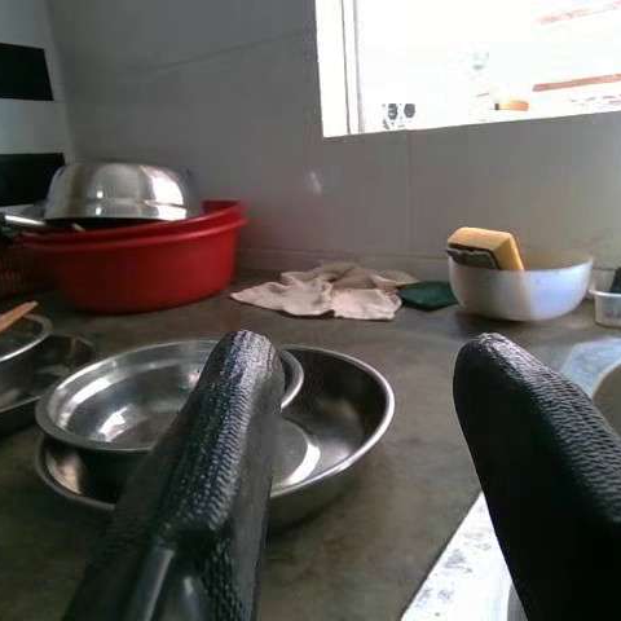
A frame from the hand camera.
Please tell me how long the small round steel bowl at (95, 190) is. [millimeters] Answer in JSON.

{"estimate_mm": 180}

